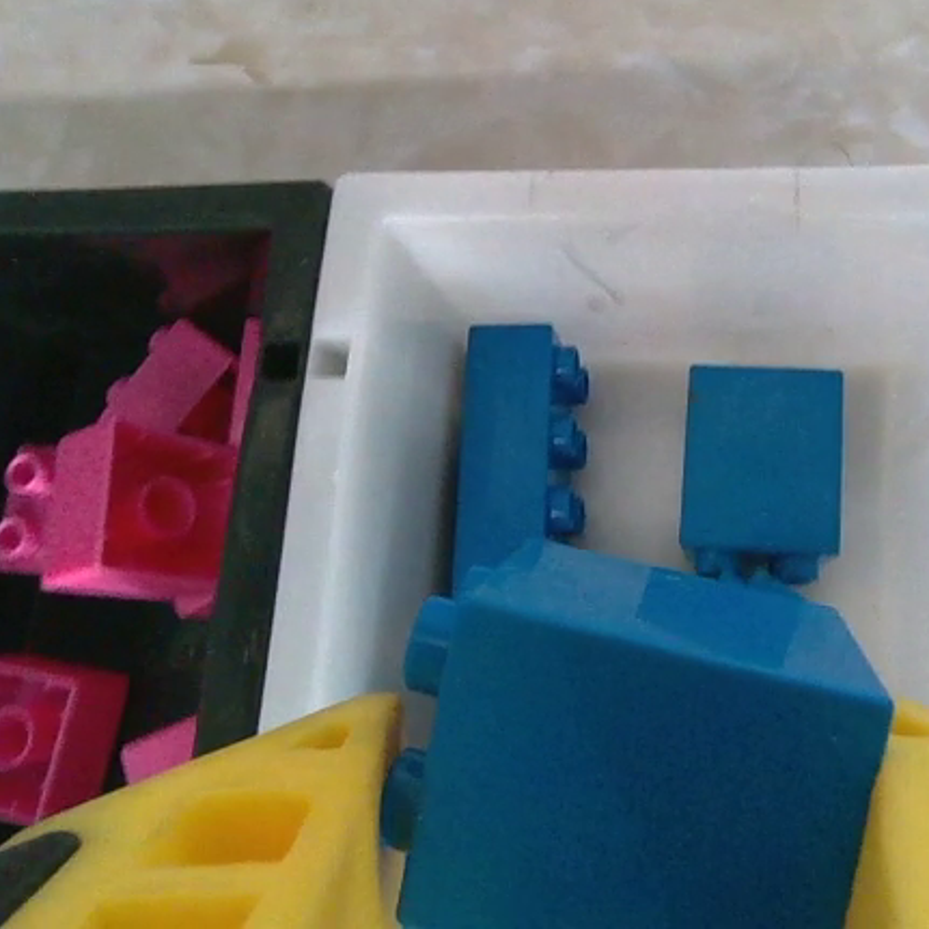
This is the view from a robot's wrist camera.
Prompt: Would it be correct to say the pink lego at (29, 725) sits farther from the lens than the blue lego at (656, 751)?
Response: yes

Prompt: Which way should a wrist camera swing, left or right, to re-center its view from the pink lego at (29, 725) to the blue lego at (656, 751)?
Response: right

Prompt: Which side of the blue lego at (656, 751) is the pink lego at (29, 725) on, right or left?
Response: left

